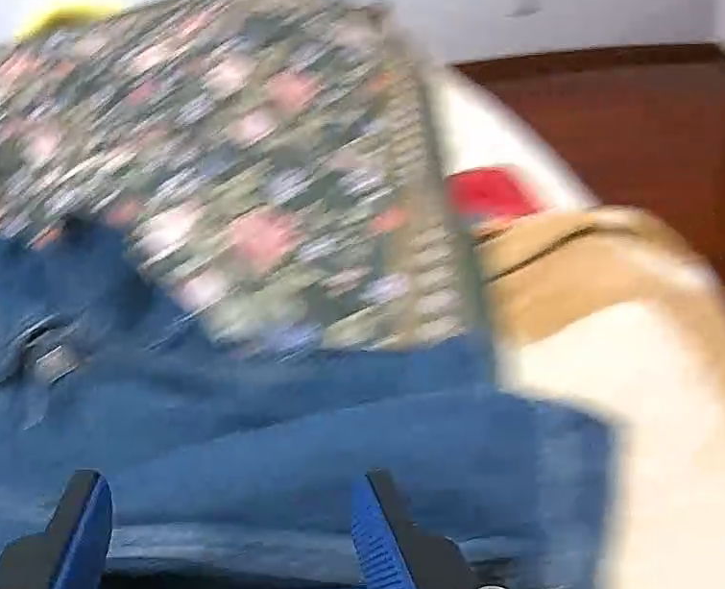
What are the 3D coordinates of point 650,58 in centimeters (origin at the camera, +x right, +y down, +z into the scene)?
(102.1, -79.8, 173.8)

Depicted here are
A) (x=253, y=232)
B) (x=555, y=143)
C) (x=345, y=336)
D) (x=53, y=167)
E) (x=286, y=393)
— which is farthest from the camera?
(x=555, y=143)

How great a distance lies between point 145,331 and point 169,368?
0.04 metres

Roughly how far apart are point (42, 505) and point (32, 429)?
65 mm

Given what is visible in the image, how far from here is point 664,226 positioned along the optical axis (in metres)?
1.19

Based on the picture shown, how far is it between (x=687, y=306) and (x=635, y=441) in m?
0.12

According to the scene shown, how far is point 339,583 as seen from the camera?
0.20 meters

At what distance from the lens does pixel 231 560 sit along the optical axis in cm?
18.4

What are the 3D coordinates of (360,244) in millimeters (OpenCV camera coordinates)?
(-1, -34, 405)

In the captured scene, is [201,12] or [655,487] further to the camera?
[201,12]

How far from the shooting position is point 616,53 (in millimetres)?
1720

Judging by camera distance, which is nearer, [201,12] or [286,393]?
[286,393]

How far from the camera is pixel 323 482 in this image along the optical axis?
207 mm

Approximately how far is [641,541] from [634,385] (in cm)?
8.6

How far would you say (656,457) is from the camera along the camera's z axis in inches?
10.32

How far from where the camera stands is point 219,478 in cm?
20.3

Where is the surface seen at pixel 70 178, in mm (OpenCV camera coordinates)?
(-261, -111, 485)

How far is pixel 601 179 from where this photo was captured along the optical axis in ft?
4.35

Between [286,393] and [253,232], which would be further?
[253,232]

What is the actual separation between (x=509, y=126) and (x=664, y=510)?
0.46 m

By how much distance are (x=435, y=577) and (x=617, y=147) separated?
154.5 centimetres

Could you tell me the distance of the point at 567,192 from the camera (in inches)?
20.59

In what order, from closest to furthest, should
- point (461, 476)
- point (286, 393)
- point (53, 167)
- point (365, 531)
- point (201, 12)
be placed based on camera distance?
point (365, 531)
point (461, 476)
point (286, 393)
point (53, 167)
point (201, 12)
